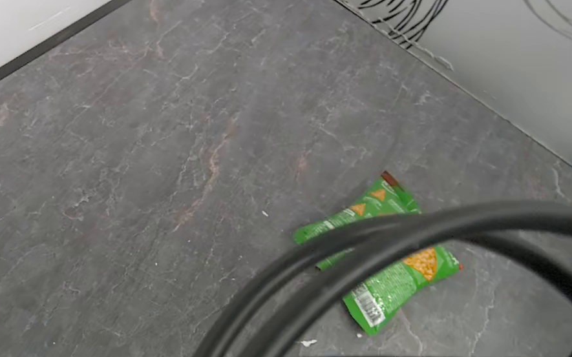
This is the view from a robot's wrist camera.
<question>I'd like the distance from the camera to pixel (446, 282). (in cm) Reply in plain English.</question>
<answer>Pixel (446, 282) is at a depth of 53.7 cm.</answer>
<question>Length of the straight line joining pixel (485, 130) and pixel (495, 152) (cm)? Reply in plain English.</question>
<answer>The direct distance between pixel (485, 130) and pixel (495, 152) works out to 3.3 cm.</answer>
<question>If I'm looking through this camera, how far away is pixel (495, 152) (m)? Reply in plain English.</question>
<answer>The estimated depth of pixel (495, 152) from the camera is 0.656 m.</answer>
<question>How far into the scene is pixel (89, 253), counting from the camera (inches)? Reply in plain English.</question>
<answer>Looking through the camera, pixel (89, 253) is about 17.6 in away.</answer>
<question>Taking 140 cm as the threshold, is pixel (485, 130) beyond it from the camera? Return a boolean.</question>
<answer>False</answer>
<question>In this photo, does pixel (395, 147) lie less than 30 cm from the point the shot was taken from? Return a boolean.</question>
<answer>False</answer>
